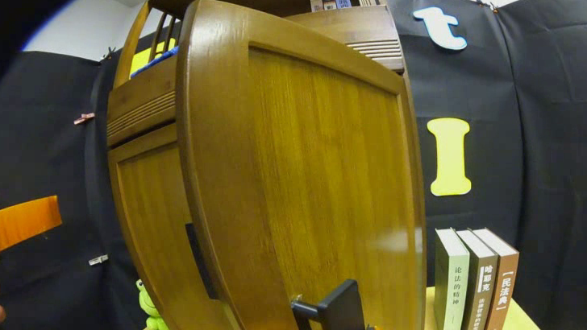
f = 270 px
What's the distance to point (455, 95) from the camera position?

0.540 m

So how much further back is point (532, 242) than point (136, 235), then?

0.168 m

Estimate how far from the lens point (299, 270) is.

0.114 m

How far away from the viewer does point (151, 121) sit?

0.275 m

